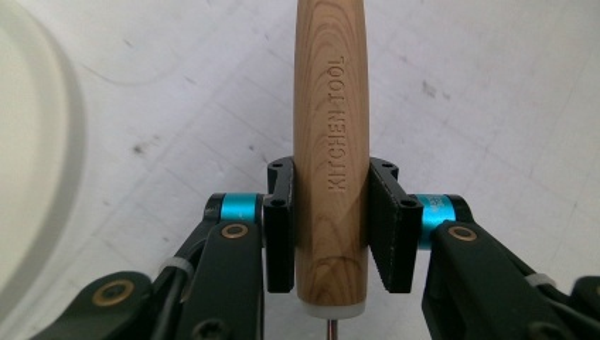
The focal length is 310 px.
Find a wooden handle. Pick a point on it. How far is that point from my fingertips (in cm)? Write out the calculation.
Where the fingertips would meet: pixel (326, 190), depth ≈ 11.4 cm
Wooden handle: pixel (330, 81), depth ≈ 8.2 cm
Forward = object depth − fingertip depth = 8.2 − 11.4 = -3.2 cm
Right of the fingertips ≈ -0.1 cm
Down from the fingertips ≈ -3.1 cm
Straight-line distance = √(forward² + right² + down²) = √((-3.2)² + (-0.1)² + (-3.1)²) = 4.5 cm
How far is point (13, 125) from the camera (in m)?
0.130
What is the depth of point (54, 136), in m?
0.130
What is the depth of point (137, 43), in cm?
15.6
